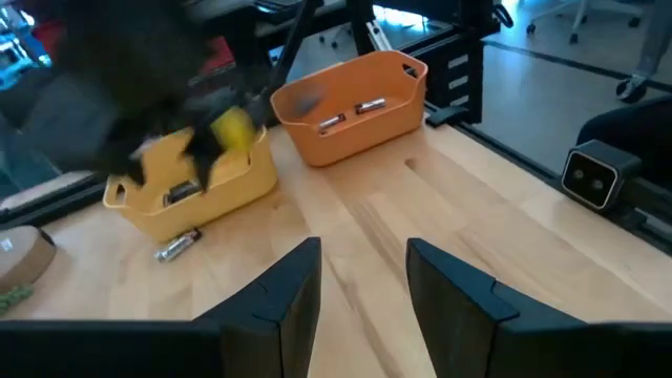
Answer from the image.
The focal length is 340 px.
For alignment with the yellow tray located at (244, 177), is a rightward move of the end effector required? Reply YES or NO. NO
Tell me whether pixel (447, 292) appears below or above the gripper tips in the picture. In the picture, pixel (447, 292) is below the gripper tips.
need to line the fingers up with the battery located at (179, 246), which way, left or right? The answer is left.
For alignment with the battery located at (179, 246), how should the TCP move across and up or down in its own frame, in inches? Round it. Move 8in left and 6in down.
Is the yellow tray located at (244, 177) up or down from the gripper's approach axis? Shift down.
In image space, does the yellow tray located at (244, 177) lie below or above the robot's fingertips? In the image, the yellow tray located at (244, 177) is above the robot's fingertips.
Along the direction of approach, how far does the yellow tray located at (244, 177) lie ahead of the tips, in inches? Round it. Looks like 12in.
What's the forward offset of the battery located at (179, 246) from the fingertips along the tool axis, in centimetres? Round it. 26cm more.
